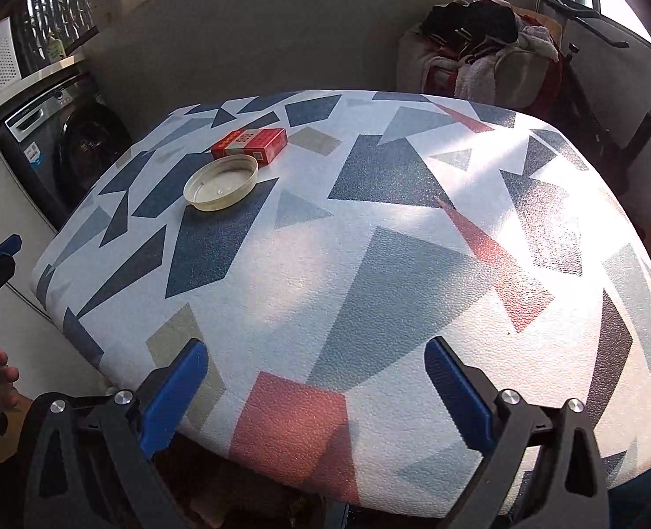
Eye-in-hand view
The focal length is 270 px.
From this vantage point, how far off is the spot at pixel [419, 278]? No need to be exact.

0.18 m.

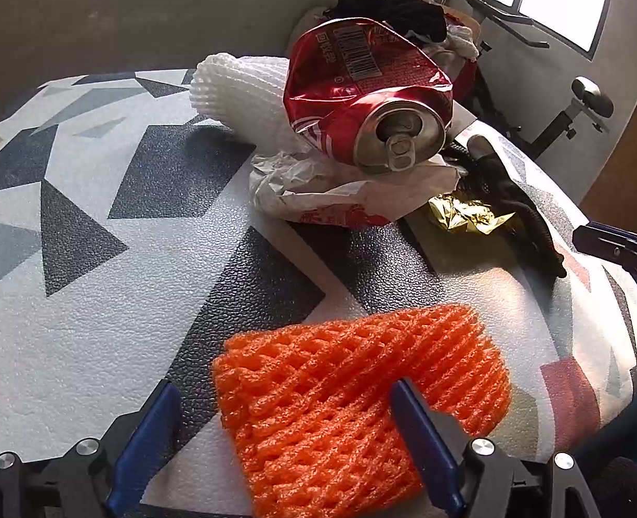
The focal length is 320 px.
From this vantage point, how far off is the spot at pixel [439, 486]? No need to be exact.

0.06 m.

